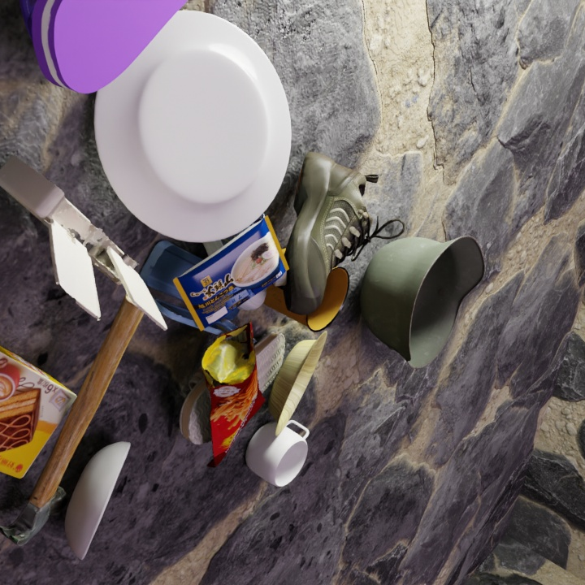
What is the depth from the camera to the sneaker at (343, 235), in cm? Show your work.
Opposite edges: (310, 151), (310, 314)
Physical size across the view ≈ 21.7 cm
Size in pixels = 314 - 151 = 163 px
Focal length ≈ 750 px
Distance = focal length × physical size / size in pixels = 750 × 21.7 / 163 = 99.8 cm
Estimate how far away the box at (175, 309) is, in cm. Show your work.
Opposite edges: (156, 242), (222, 333)
Physical size across the view ≈ 14.3 cm
Size in pixels = √((222 - 156)² + (333 - 242)²) = 112 px
Distance = focal length × physical size / size in pixels = 750 × 14.3 / 112 = 95.8 cm
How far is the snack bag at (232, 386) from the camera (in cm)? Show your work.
Opposite edges: (249, 323), (211, 466)
Physical size across the view ≈ 19.8 cm
Size in pixels = √((249 - 211)² + (466 - 323)²) = 148 px
Distance = focal length × physical size / size in pixels = 750 × 19.8 / 148 = 100.3 cm
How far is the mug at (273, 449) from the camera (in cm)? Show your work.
Opposite edges: (275, 422), (275, 486)
Physical size across the view ≈ 10.8 cm
Size in pixels = 486 - 422 = 64 px
Distance = focal length × physical size / size in pixels = 750 × 10.8 / 64 = 126.6 cm
